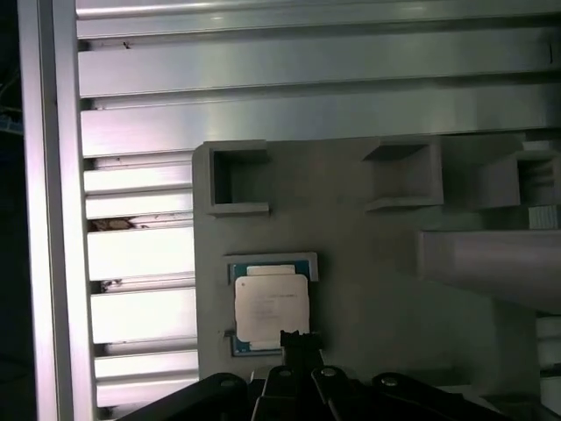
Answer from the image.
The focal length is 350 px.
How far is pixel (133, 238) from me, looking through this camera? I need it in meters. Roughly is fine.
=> 0.22 m.
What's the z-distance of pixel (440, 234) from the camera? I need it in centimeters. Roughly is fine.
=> 20 cm.
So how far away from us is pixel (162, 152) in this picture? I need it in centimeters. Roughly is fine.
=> 22 cm.
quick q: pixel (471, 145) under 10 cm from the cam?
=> No.
